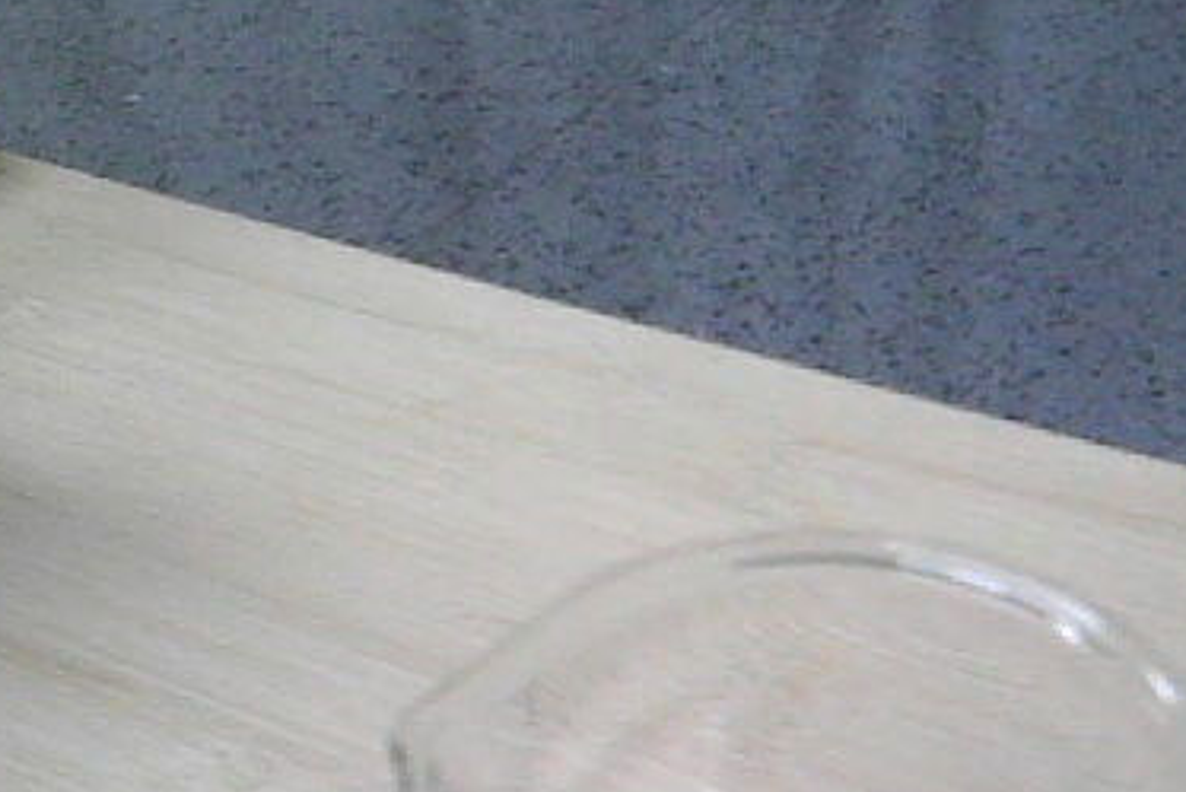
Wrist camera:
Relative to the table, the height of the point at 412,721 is 0.0 inches.
